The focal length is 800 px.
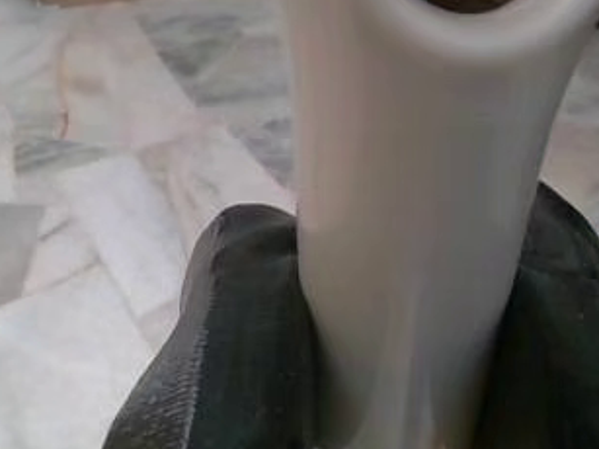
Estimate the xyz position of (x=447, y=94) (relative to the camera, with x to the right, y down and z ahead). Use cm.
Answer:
(1.1, -1.0, 6.0)

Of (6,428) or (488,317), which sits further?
(6,428)

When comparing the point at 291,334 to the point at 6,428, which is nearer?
the point at 291,334

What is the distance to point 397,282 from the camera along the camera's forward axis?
6.9cm

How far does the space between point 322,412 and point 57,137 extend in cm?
135.8

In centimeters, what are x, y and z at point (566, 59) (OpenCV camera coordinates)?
(2.1, -1.3, 6.2)

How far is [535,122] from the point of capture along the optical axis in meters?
0.063

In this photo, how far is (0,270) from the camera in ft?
3.740

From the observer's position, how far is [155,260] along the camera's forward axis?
3.784 feet

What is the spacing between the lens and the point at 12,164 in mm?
1313

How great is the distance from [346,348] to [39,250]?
115.8 cm

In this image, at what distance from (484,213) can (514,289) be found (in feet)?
0.056

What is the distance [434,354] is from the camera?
2.95 inches

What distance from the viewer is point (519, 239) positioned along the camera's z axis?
73mm

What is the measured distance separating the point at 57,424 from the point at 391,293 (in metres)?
0.966

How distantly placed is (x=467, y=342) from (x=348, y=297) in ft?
0.043

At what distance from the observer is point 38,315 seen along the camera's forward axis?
1.082 m

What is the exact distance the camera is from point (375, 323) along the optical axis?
0.237ft

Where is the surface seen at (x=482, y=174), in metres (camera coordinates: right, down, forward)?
(0.015, -0.004, 0.063)

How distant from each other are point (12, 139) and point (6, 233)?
0.233 metres
